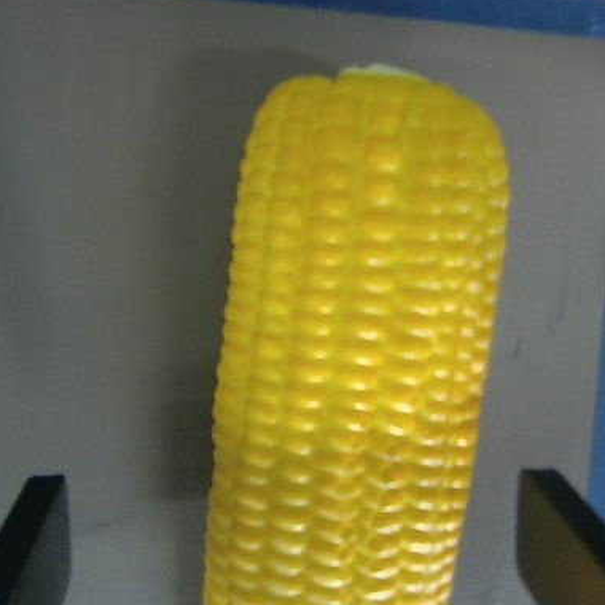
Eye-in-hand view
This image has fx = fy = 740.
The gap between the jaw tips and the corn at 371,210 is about 2.9 in.
